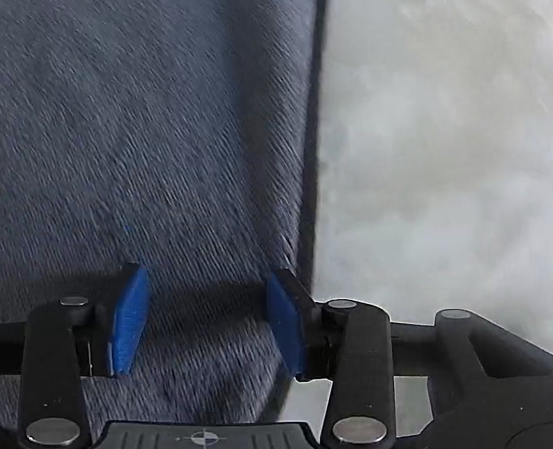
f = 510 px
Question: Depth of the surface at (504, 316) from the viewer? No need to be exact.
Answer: 19 cm

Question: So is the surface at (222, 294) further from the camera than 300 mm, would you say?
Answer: nope

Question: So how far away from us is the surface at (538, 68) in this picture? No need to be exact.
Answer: 24 cm

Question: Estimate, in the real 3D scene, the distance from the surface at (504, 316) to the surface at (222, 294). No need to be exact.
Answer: 11 cm

